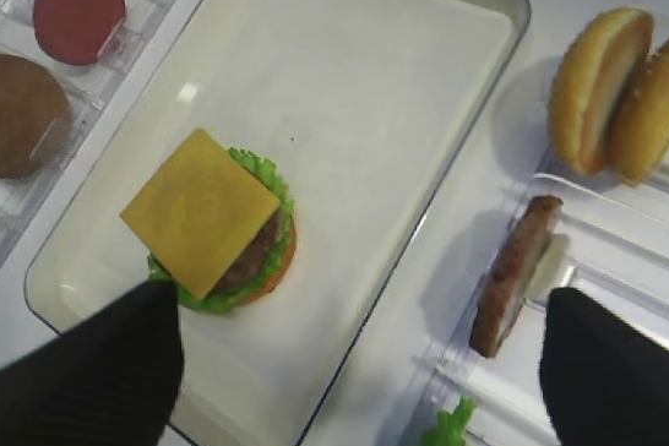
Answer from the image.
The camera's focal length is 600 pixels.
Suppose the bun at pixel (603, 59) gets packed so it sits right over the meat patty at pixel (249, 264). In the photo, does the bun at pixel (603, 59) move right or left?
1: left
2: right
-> 1
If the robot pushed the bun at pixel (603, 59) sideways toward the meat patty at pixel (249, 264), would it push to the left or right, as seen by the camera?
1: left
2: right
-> 1
